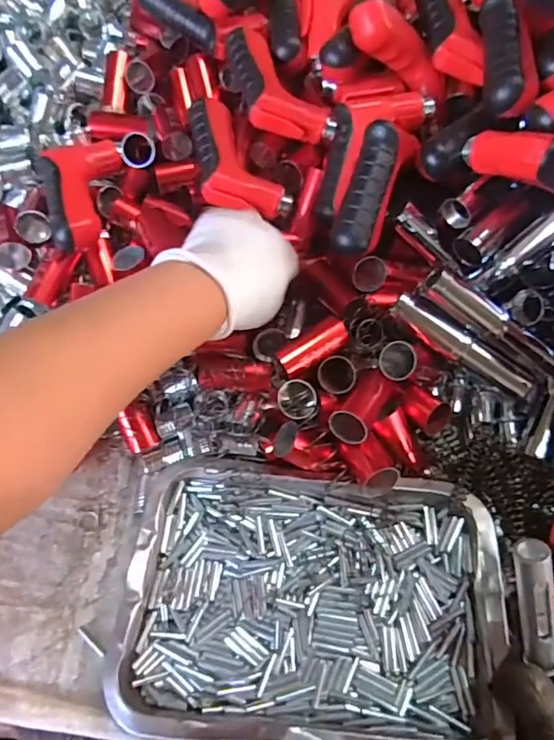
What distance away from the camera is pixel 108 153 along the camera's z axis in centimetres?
49.9

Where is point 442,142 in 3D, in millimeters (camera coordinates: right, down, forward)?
(136, -187, 428)

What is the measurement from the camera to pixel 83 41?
59.5 centimetres

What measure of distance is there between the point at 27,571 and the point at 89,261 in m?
0.271

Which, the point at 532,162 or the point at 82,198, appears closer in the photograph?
the point at 532,162

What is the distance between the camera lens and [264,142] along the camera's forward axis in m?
0.512

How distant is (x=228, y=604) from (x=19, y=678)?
0.153m

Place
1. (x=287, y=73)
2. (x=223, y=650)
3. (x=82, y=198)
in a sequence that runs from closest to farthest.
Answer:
(x=223, y=650) → (x=82, y=198) → (x=287, y=73)

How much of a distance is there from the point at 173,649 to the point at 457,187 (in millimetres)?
439

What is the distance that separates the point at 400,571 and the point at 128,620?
19.6 cm

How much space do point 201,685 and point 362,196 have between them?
0.372 m

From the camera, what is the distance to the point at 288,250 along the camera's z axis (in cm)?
40.1

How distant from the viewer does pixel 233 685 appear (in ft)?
1.127

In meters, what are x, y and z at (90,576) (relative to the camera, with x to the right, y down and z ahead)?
(-0.144, 0.159, 0.401)

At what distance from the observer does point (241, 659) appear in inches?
13.88

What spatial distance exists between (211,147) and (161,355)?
0.252m

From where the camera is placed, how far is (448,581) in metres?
0.374

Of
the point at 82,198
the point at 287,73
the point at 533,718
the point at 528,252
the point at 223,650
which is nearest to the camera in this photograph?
the point at 533,718

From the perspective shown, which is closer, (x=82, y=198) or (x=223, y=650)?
(x=223, y=650)

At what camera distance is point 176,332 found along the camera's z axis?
32.8 centimetres

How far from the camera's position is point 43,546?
1.364 ft

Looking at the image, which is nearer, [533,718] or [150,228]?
[533,718]

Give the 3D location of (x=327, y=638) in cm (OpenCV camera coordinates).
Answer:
(3.5, 18.6, 36.2)
